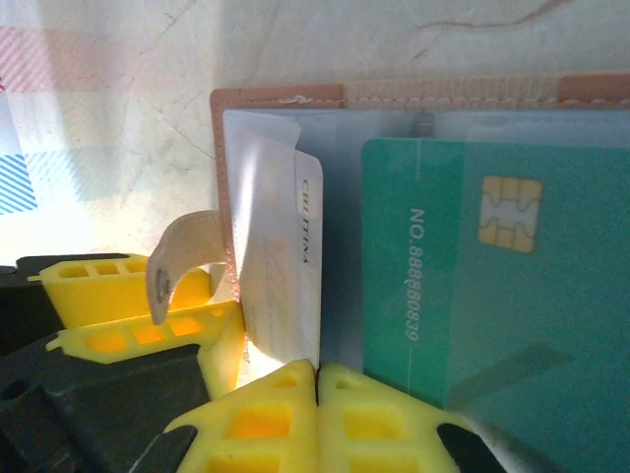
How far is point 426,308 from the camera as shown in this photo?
0.07 m

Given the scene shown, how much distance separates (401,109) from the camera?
77mm

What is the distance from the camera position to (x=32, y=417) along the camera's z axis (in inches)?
3.55

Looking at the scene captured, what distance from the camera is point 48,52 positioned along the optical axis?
11.28 inches

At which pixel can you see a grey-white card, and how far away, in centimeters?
(281,277), 10.9 centimeters

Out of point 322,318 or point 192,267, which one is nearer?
point 322,318

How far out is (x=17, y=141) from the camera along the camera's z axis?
576 mm

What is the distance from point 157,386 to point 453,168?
93 millimetres

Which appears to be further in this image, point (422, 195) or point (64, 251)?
point (64, 251)

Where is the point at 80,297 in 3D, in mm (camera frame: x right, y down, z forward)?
(-83, 21, 139)

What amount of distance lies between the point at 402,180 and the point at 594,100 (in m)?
0.03

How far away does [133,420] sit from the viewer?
102 millimetres

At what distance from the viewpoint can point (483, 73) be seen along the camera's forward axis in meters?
0.07

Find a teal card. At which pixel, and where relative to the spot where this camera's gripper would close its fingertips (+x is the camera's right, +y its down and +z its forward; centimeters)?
(463, 286), offset (2.4, -2.7, -2.8)

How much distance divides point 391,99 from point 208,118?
0.08 m

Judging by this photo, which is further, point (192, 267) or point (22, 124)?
point (22, 124)

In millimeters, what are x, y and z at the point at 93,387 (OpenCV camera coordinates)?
(-52, 36, 93)

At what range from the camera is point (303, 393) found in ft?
0.24

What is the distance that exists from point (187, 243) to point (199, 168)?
0.04 metres
